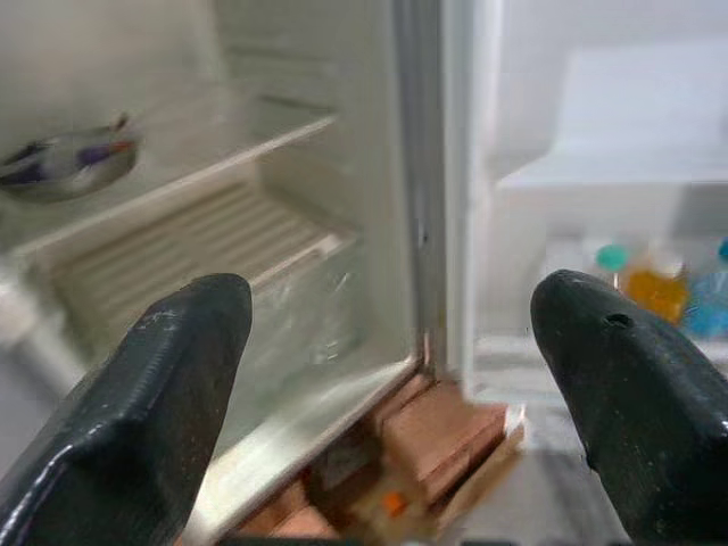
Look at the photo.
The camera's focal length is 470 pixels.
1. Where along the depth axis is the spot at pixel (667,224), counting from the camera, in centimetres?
roughly 49.4 cm
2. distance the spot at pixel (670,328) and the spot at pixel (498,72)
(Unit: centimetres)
roughly 39.6 cm
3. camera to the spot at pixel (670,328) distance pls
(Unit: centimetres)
roughly 7.1 cm
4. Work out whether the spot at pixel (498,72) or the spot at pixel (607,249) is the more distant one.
the spot at pixel (607,249)
